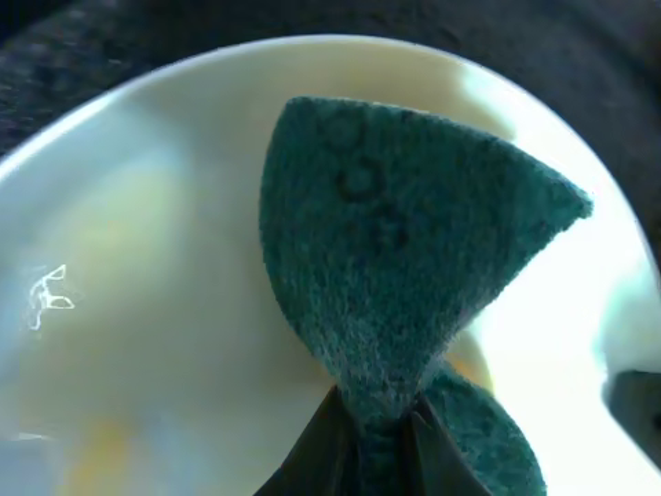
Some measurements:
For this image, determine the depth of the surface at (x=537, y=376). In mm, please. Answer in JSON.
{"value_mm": 131}
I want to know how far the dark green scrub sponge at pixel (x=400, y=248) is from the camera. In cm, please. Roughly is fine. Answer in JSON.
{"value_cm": 7}
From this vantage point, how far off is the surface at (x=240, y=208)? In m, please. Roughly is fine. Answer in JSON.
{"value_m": 0.11}
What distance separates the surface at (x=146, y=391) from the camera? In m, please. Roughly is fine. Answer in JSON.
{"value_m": 0.11}
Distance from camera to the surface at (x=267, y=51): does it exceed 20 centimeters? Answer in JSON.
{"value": false}
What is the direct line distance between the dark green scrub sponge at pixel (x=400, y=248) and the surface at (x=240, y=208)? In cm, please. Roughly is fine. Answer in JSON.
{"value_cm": 5}
